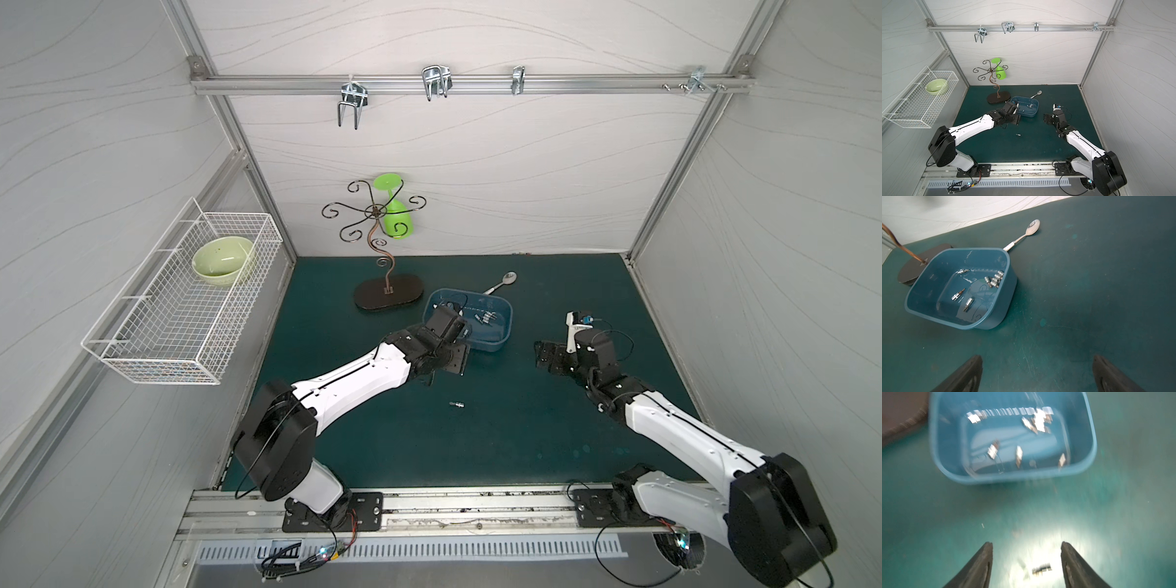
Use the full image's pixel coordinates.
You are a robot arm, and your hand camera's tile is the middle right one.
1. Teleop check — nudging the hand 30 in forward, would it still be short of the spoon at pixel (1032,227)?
no
